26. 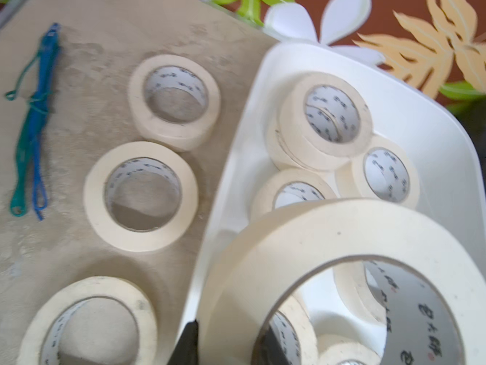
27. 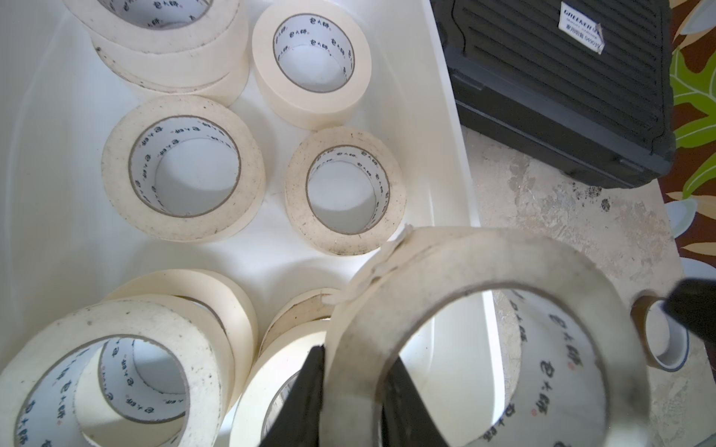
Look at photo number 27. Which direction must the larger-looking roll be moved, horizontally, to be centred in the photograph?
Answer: right
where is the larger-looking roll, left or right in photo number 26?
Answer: right
